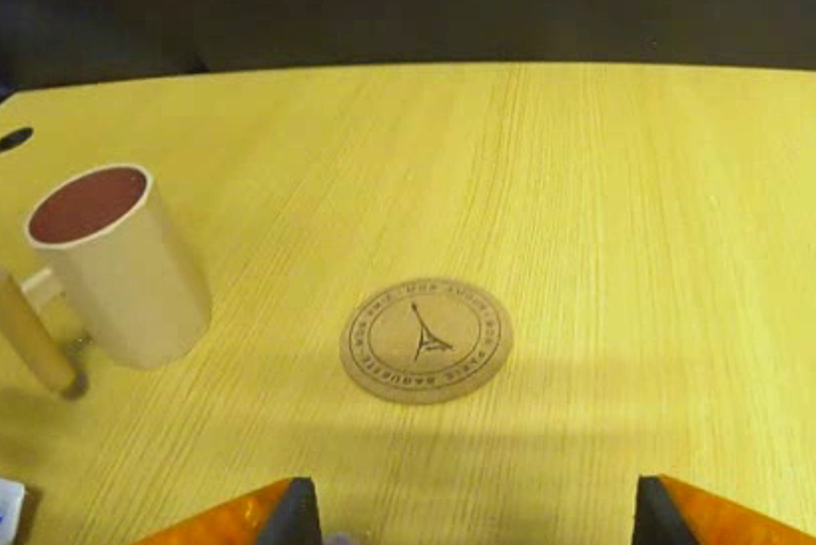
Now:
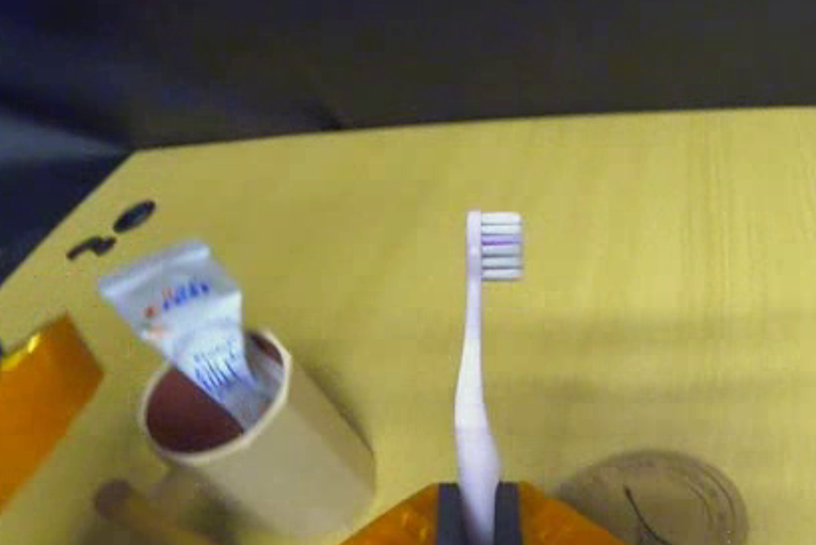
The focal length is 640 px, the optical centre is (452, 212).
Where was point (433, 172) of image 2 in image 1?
[275, 107]
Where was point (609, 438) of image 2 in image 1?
[399, 273]
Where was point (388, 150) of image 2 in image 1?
[238, 88]
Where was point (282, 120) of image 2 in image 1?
[151, 62]
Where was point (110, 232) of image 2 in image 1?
out of view
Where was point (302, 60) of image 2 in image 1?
[177, 6]
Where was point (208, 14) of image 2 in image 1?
out of view
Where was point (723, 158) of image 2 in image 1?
[518, 97]
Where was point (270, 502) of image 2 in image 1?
[118, 297]
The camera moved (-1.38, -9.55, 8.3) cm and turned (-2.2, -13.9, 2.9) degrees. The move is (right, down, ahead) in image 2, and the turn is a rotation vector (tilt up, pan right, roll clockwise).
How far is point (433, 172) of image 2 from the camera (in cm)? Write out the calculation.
Match in image 1: (275, 107)
Lens distortion: too large to triangulate
Estimated depth ≈ 50.1 cm
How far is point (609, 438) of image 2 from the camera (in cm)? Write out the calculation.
Match in image 1: (399, 273)
Lens distortion: too large to triangulate
Estimated depth ≈ 27.9 cm
